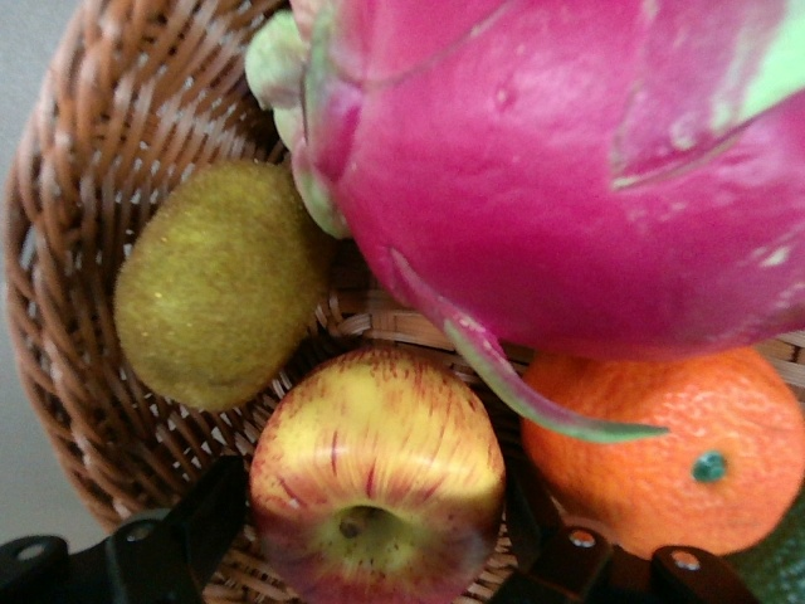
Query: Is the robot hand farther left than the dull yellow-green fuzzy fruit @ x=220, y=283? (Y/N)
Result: N
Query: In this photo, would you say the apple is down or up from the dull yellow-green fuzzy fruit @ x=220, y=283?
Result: down
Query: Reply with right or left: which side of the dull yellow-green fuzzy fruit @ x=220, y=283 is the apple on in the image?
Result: right
